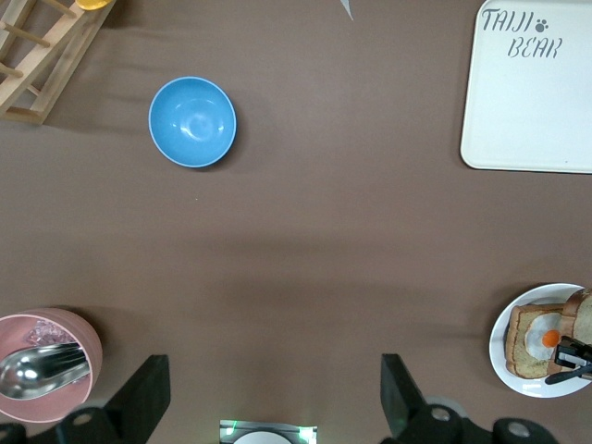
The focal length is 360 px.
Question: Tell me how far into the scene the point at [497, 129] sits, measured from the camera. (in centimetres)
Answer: 58.7 centimetres

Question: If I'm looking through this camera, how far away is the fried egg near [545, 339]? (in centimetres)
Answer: 61.7 centimetres

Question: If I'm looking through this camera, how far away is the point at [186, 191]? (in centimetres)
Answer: 61.3 centimetres

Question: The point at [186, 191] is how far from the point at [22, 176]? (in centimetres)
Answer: 28.3 centimetres

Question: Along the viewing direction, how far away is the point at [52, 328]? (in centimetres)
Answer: 63.3 centimetres

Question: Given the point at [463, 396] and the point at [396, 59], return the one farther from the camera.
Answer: the point at [463, 396]

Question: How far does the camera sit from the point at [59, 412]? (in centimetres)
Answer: 60.7 centimetres

